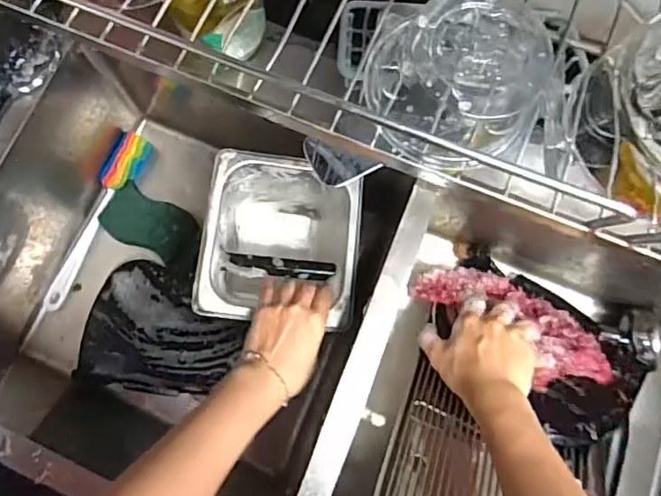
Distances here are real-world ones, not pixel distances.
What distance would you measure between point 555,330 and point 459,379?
15.1 centimetres

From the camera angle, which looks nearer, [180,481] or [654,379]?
[180,481]

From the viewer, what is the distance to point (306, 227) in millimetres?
734

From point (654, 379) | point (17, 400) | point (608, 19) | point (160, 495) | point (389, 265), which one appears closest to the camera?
point (608, 19)

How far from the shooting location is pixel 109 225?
0.707 metres

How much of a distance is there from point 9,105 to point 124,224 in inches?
9.39

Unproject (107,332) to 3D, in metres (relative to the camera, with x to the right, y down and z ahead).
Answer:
(-0.283, 0.103, 0.688)

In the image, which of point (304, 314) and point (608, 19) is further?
point (304, 314)

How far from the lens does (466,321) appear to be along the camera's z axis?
0.586 metres

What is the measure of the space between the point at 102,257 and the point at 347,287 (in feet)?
1.124

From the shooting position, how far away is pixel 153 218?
70.4cm

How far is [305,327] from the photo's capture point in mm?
522

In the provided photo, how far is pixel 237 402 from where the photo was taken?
451 mm

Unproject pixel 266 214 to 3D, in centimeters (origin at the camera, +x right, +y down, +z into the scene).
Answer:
(-8.7, -4.8, 72.3)

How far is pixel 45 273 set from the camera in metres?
0.690

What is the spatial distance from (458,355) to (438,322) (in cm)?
7.4

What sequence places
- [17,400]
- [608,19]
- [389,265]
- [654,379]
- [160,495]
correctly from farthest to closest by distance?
[654,379]
[17,400]
[389,265]
[160,495]
[608,19]

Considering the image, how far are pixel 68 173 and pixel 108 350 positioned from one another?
23.4cm

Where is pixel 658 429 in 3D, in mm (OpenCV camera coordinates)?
(382, 206, 719)

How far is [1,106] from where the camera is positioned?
0.496m

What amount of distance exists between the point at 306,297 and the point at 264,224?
0.668 ft

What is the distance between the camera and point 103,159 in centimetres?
70.6

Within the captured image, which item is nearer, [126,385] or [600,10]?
[600,10]
